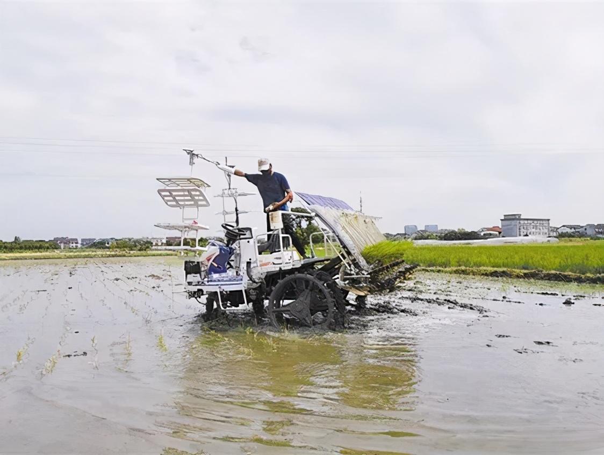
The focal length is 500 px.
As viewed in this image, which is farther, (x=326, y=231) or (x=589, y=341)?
(x=326, y=231)

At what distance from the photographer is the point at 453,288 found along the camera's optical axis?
44.8 ft

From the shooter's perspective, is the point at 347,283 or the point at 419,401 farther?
the point at 347,283

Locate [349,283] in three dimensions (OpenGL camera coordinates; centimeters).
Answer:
(81, -96, -857)

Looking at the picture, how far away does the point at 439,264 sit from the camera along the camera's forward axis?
1964 centimetres

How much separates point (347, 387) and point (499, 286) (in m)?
10.1

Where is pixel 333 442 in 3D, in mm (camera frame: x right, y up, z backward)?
(234, -1575, -3631)

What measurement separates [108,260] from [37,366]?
30.3 meters

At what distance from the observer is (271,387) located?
5.00 metres

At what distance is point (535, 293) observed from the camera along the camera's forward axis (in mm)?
12055

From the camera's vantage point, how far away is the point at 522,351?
6.35 m

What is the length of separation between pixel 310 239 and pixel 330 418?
16.2 ft

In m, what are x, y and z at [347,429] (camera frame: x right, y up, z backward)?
(0.36, -1.57, -3.86)

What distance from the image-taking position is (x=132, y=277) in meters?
19.7

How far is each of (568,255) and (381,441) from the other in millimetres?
15323

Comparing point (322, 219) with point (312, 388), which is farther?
point (322, 219)

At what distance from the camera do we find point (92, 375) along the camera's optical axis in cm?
562

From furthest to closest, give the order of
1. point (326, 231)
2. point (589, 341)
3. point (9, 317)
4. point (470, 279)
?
point (470, 279), point (9, 317), point (326, 231), point (589, 341)

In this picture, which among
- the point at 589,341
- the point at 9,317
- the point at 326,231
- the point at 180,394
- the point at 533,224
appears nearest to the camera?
the point at 180,394

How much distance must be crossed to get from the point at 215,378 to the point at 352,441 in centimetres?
223

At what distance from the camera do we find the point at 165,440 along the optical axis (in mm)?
3732

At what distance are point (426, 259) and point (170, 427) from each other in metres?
17.3

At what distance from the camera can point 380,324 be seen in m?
8.45
